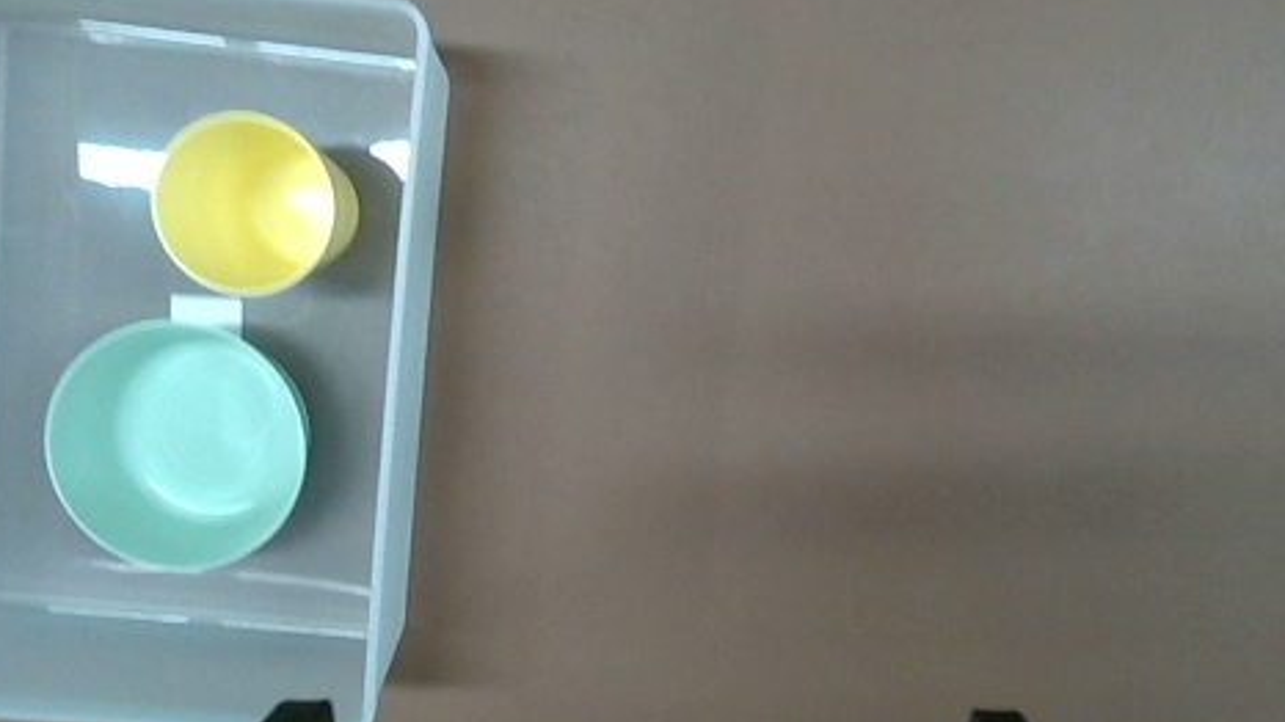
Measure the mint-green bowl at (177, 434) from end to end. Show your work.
Real span: about 12.2 cm
Endpoints: (160, 565), (190, 325)
Apparent span = sqrt((190 - 160)^2 + (565 - 325)^2) = 242 px
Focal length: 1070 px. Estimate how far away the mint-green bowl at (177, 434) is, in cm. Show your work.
Depth = focal length * real span / apparent span = 1070 * 12.2 / 242 = 53.9 cm
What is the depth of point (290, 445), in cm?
54.9
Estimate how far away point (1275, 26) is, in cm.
56.2
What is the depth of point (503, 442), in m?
0.56
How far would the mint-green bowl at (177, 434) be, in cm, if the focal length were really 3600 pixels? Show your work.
Depth = focal length * real span / apparent span = 3600 * 12.2 / 242 = 181.5 cm
